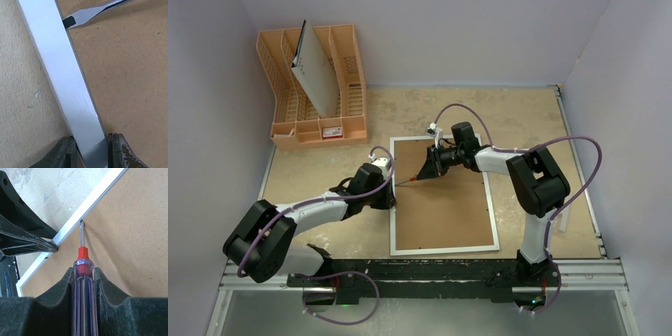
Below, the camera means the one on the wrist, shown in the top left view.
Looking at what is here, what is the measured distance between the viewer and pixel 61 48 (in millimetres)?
136

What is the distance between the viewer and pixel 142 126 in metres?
0.16

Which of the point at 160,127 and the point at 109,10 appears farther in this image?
the point at 160,127

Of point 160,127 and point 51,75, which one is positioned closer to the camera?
point 51,75

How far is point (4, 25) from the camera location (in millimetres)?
136

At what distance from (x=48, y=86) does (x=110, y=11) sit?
50 mm

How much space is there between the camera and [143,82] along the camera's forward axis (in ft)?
0.50

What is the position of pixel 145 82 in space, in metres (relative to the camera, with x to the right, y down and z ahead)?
(0.035, -0.001, 0.152)

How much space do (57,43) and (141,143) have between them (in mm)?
75

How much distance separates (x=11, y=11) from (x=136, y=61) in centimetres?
6.8

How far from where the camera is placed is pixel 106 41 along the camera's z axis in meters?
0.14

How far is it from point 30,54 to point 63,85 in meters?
0.02

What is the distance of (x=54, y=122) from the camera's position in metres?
0.15

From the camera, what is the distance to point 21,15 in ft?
0.44

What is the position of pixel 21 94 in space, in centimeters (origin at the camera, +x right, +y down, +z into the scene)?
(-3.2, 0.6, 14.3)

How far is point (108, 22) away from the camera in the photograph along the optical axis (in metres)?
0.14

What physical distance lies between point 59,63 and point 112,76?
0.03 meters

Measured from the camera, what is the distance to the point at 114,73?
0.479 feet

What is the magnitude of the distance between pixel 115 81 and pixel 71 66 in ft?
0.09

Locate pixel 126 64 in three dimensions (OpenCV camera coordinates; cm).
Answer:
(2.3, -1.1, 14.7)
